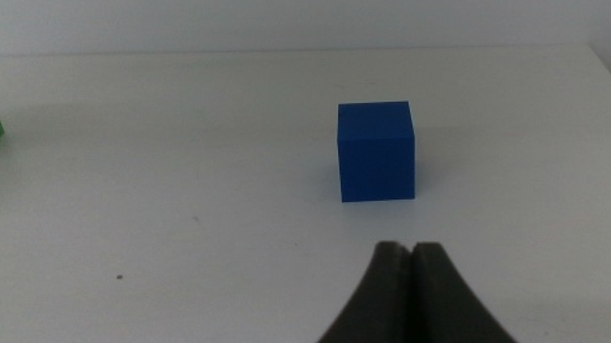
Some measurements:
Only counting the approach direction, the blue cube is forward of the fingertip plane by twenty-five centimetres.
